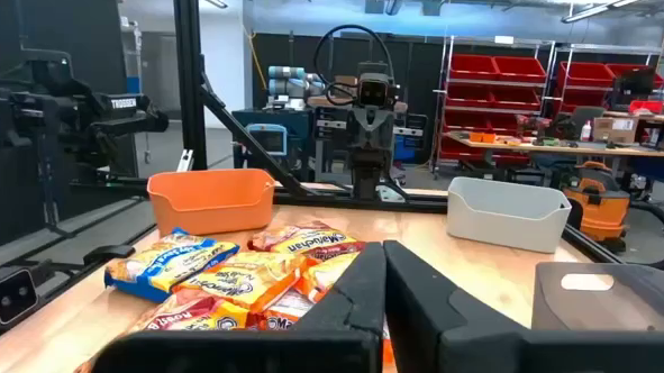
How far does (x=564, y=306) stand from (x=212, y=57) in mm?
5897

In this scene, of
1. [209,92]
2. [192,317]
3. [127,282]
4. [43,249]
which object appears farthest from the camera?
[43,249]

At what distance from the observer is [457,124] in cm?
440.5

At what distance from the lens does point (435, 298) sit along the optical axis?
68 millimetres

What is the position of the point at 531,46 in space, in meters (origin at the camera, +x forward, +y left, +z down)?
(4.311, -2.417, -1.689)

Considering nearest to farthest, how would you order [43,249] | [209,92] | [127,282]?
[127,282]
[209,92]
[43,249]

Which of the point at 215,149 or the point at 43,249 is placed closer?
the point at 43,249

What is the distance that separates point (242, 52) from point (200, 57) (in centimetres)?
513.8

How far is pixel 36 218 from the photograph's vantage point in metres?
2.570

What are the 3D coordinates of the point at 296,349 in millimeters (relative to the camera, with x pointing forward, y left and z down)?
(34, 3, 16)

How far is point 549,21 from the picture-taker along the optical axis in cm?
477.1

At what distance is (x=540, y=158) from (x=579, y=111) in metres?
0.883

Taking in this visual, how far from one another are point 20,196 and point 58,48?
1.042 metres

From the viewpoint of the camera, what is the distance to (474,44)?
4.413 m

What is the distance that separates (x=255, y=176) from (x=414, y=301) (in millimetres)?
663

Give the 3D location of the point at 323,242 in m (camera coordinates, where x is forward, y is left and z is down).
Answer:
(0.510, 0.012, 0.078)

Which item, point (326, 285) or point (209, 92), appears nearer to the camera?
point (326, 285)

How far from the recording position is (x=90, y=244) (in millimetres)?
2460

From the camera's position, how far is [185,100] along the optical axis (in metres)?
0.727

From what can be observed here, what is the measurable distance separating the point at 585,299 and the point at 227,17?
19.513ft

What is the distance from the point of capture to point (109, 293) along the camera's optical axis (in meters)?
0.434

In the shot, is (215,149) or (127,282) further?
(215,149)

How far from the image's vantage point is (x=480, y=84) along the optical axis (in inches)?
168.53
